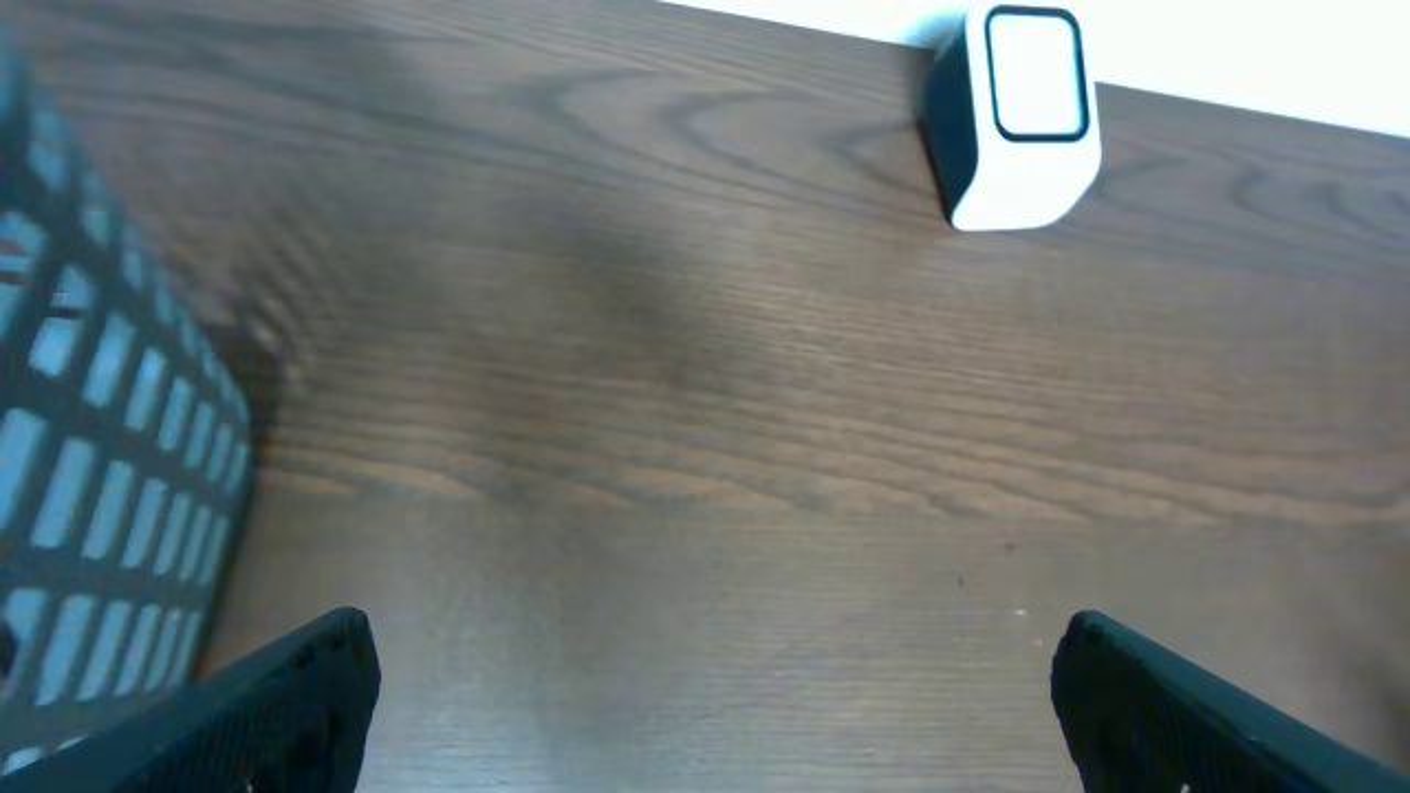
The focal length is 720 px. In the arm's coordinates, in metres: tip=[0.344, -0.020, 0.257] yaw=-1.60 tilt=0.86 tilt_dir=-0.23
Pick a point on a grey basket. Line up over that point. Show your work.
Grey basket: pixel (124, 410)
Where the gripper would land: (575, 674)
Error right in the picture ≈ -0.137 m
Error up in the picture ≈ 0.063 m
Picture right, in the arm's axes = (cos(yaw), sin(yaw)) = (cos(-1.60), sin(-1.60)) = (-0.029, -1.000)
Picture up, in the arm's axes = (-sin(yaw), cos(yaw)) = (1.000, -0.029)
Move = error right × picture right + error up × picture up = -0.137 × (-0.029, -1.000) + 0.063 × (1.000, -0.029) = (0.067, 0.135) m
Target = tip + move = (0.344, -0.020) + (0.067, 0.135) = (0.411, 0.115) m
Distance to move = √(0.067² + 0.135²) = 0.151 m
Already lined up (within 0.02 m)? 0.151 ≥ 0.02, so no
